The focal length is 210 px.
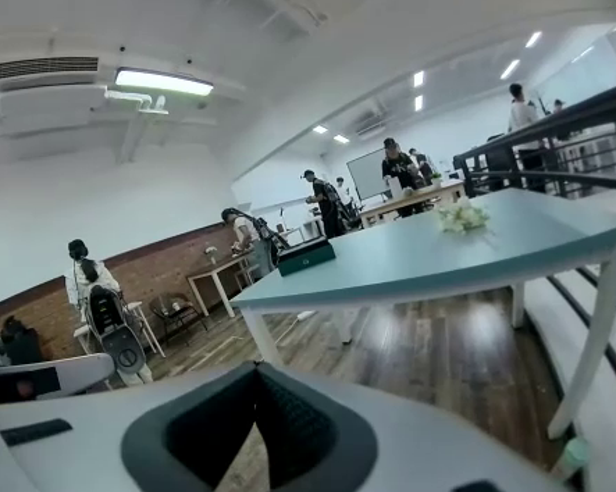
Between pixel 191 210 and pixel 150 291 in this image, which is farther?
pixel 191 210

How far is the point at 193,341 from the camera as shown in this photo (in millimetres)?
2132

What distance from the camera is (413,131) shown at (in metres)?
5.54

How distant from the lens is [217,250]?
3.50 meters

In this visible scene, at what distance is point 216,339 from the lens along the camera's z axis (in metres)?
2.05

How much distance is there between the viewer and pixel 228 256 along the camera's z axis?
3524mm

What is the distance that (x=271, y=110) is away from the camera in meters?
3.08

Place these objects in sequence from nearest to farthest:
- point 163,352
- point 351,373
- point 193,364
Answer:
point 351,373 → point 193,364 → point 163,352

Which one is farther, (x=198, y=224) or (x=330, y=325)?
(x=198, y=224)

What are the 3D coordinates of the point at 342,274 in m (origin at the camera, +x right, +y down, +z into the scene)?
(0.103, 0.083, 0.627)

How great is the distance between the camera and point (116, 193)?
2157mm

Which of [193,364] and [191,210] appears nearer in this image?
[193,364]

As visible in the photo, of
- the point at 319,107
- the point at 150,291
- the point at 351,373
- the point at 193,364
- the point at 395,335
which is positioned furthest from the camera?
the point at 319,107

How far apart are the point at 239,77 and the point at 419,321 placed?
3.83 metres

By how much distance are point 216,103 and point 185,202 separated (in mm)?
1801

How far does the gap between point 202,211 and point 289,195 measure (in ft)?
9.07

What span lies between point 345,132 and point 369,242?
6.06 m

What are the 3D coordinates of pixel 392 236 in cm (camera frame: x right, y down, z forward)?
(34.7, -3.9, 87.0)

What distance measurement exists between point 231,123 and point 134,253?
9.387 feet

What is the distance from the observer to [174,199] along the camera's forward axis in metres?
2.93

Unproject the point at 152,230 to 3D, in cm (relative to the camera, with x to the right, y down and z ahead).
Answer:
(-224.5, -27.8, 253.1)

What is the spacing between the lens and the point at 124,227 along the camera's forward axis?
7.176ft

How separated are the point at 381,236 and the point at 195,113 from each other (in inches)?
144.64
